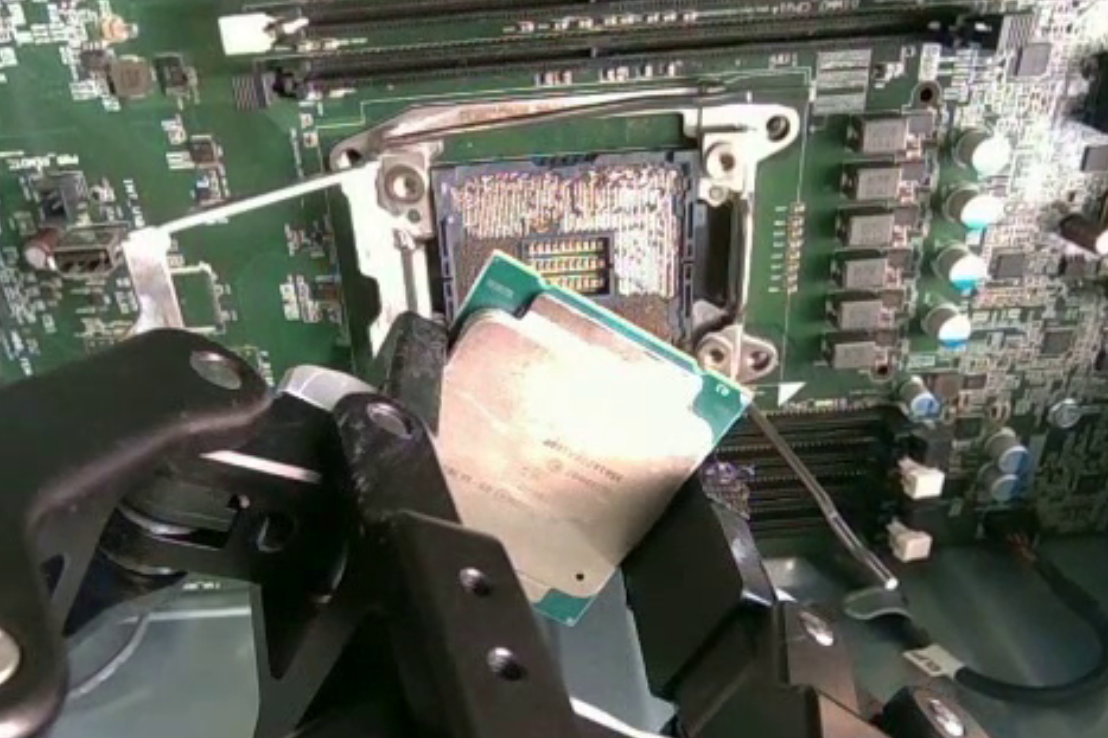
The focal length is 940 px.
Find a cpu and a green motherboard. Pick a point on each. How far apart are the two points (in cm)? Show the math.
Cpu: at (570, 433), depth ≈ 14.0 cm
Green motherboard: at (46, 67), depth ≈ 19.8 cm
Offset in the image plane ≈ 13.4 cm
Depth offset = 19.8 − 14.0 = 5.8 cm
Straight-line distance = √(offset in the image plane² + depth offset²) = √(13.4² + 5.8²) = 14.6 cm
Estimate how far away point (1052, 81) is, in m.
0.201
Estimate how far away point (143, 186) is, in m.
0.212
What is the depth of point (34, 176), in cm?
21.0
